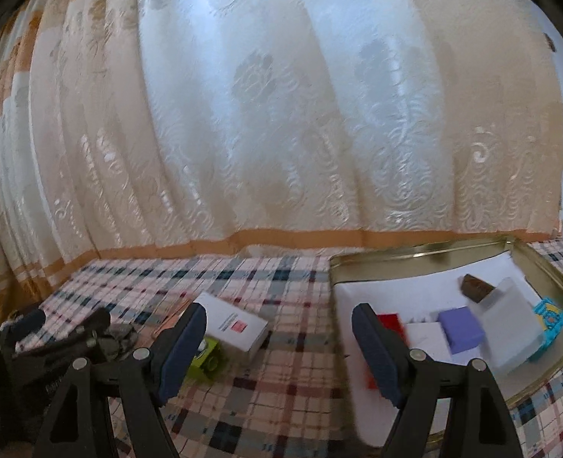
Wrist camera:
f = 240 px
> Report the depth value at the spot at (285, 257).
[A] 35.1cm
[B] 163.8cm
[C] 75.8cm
A
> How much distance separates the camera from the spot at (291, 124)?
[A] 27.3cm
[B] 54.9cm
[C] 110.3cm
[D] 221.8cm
A
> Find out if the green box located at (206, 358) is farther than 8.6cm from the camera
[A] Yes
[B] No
A
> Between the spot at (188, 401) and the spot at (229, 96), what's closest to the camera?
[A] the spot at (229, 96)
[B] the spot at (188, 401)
B
